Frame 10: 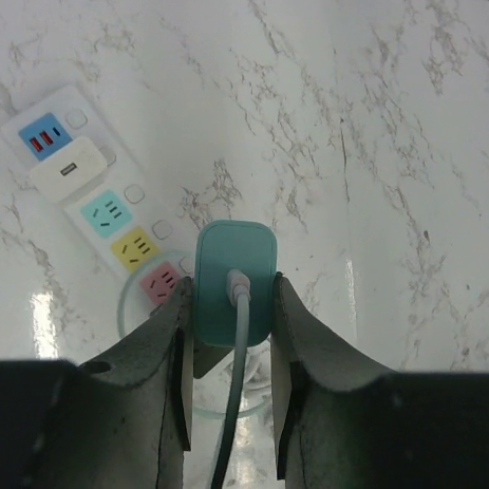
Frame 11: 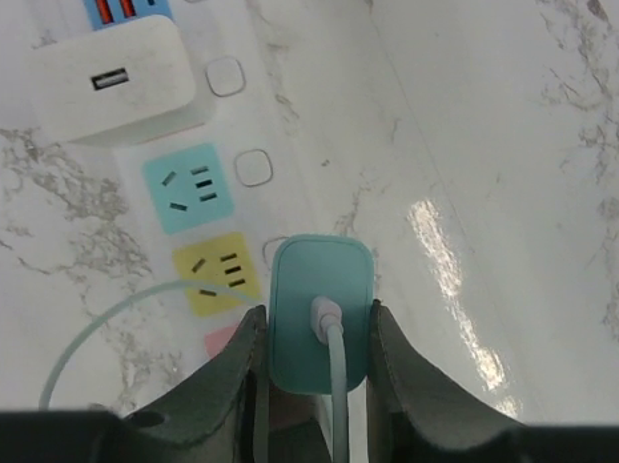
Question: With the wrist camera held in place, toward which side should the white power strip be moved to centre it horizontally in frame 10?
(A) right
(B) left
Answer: (A) right

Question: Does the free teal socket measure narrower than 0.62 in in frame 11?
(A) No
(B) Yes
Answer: (A) No

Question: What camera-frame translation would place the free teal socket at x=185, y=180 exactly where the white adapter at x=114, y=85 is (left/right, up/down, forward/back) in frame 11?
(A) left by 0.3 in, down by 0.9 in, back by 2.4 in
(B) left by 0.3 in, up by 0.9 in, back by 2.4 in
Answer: (B) left by 0.3 in, up by 0.9 in, back by 2.4 in

